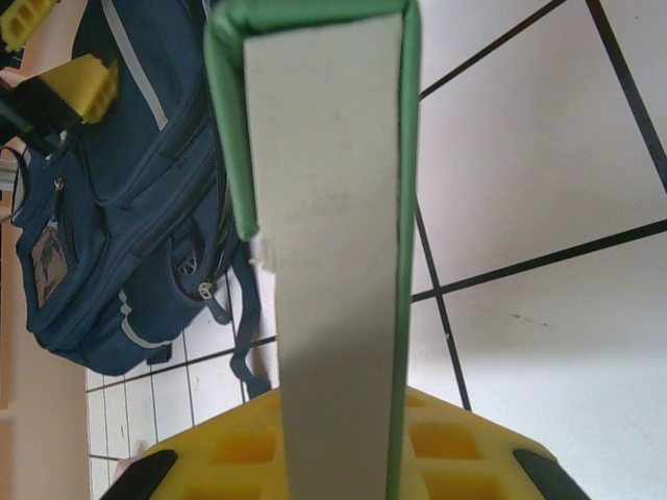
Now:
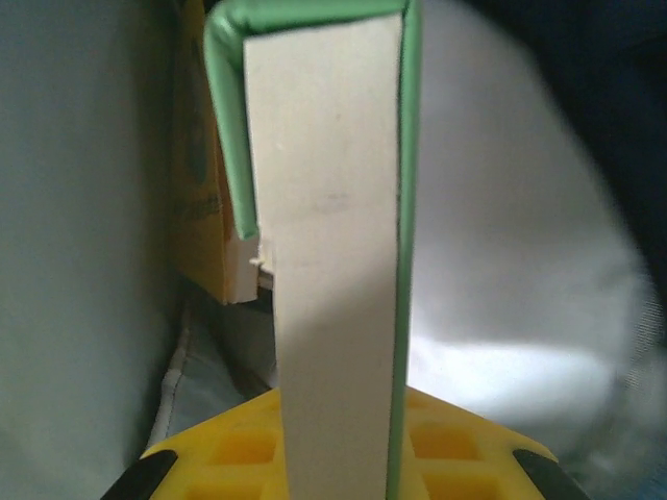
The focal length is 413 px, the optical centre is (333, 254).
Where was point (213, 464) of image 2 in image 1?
on the gripper
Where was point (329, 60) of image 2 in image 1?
moved
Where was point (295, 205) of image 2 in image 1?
moved
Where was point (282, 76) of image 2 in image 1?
moved
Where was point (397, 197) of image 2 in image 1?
moved
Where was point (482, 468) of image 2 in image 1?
on the gripper
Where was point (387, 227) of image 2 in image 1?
moved
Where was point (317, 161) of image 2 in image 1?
moved
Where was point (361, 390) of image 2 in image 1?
moved
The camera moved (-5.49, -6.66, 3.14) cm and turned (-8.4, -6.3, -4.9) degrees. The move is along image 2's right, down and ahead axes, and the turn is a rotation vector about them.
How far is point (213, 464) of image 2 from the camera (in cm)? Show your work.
In image 1: it moves with the camera, so can't triangulate
Depth ~ 6.1 cm
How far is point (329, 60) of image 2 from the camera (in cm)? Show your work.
In image 1: it moved, so can't triangulate
Depth ~ 4.5 cm
